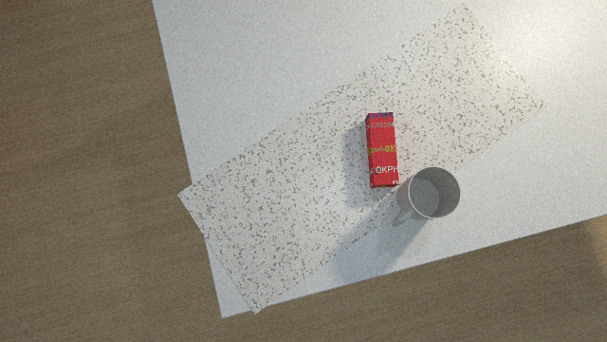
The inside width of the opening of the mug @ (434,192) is 7.9 centimeters.
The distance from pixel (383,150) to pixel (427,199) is 11.8 centimeters.
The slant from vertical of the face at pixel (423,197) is 90°.
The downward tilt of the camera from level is 81°.
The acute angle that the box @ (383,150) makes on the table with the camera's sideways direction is 87°.
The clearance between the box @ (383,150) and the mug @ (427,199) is 0.7 centimeters.
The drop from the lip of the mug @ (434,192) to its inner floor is 9.3 centimeters.
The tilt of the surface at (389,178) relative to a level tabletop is 0°.
